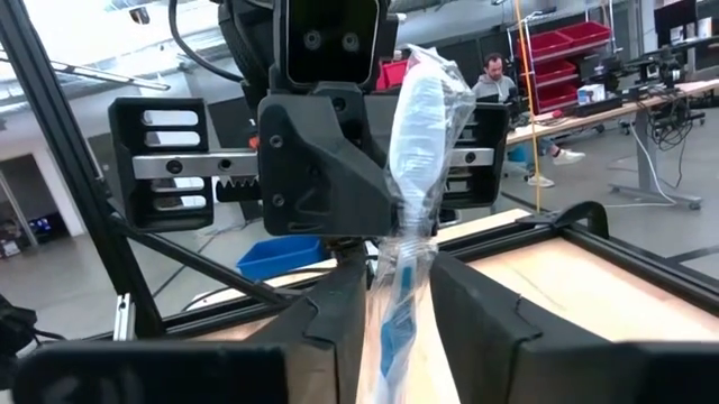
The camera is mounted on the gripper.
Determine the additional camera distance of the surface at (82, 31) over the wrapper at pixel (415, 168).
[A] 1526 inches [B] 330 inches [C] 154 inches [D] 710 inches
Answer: [C] 154 inches
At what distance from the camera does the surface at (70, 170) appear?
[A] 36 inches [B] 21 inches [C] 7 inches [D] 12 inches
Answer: [B] 21 inches
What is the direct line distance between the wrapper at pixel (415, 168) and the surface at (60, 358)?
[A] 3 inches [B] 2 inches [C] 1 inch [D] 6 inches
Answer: [A] 3 inches
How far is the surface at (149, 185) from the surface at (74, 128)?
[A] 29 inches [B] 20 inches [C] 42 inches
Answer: [B] 20 inches
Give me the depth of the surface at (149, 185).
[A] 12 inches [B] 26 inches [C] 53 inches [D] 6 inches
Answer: [D] 6 inches
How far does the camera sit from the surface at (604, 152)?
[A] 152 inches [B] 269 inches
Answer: [A] 152 inches
